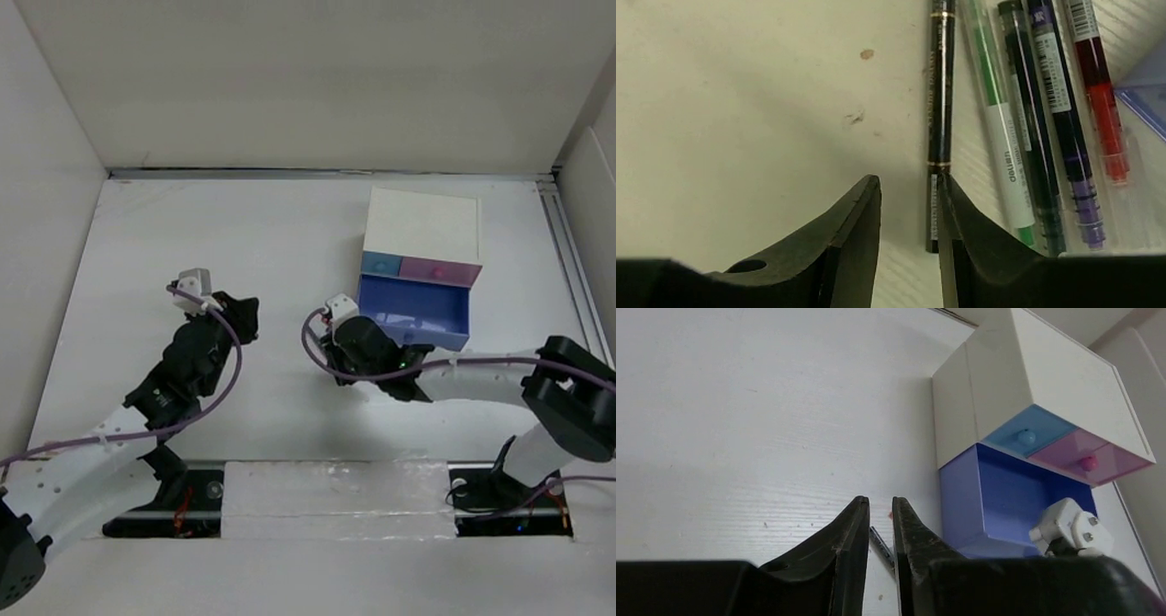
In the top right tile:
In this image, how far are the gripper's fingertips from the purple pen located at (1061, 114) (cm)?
about 6.4 cm

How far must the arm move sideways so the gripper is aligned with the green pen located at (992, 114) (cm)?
3.3 cm right

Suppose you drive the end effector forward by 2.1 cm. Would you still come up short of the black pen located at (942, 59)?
yes

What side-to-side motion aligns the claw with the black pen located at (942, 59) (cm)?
1.3 cm right

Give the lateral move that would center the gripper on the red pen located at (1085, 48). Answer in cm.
6.6 cm right

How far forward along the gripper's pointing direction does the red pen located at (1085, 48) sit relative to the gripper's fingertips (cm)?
about 4.5 cm

